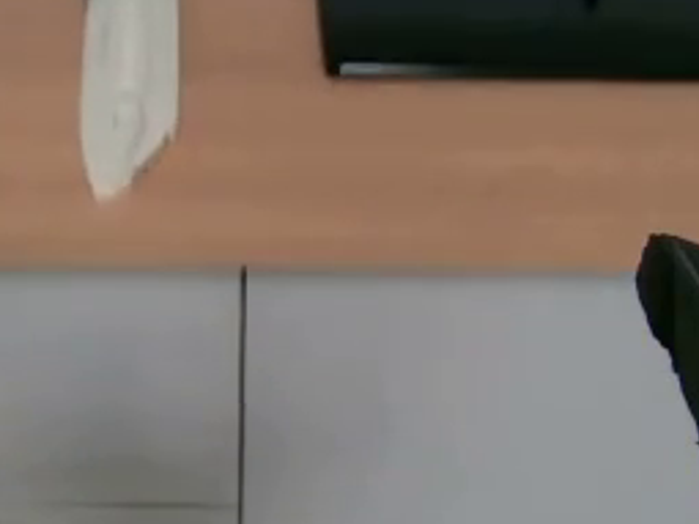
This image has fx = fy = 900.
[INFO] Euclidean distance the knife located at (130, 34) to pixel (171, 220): 4.0 inches
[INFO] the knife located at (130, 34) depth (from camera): 15.3 inches
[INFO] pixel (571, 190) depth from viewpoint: 14.7 inches
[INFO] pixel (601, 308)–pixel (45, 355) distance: 9.6 inches
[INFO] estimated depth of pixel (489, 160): 14.9 inches
